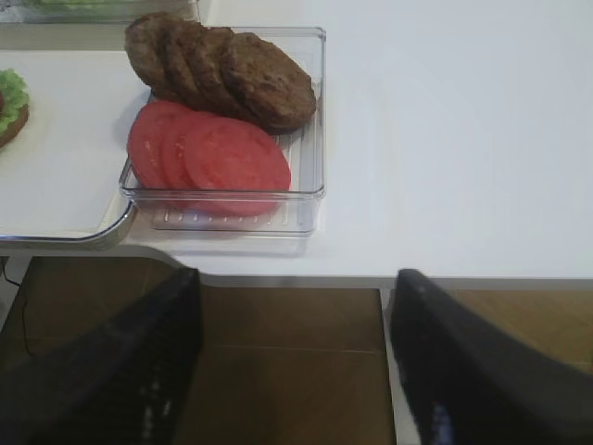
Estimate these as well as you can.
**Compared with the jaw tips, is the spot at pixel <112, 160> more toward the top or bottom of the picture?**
top

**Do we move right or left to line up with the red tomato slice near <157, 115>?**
left

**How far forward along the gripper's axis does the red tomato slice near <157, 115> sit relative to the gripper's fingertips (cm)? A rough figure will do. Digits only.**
22

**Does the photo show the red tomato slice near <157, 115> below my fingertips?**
no

